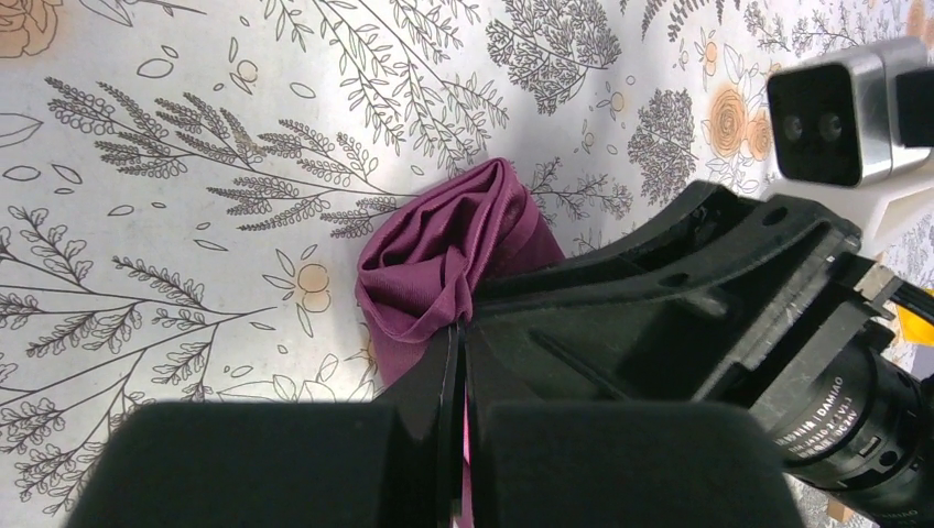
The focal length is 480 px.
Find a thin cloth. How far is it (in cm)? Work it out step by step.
Location: (468, 235)
Opposite edges: (366, 318), (531, 197)
Apparent size = √((531 - 366)² + (318 - 197)²) = 205 px
True size ≈ 7.7 cm
Depth = focal length × true size / apparent size = 480 × 7.7 / 205 = 18.0 cm
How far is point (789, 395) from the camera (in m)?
0.139
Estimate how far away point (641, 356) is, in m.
0.150
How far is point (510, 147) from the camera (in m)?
0.198
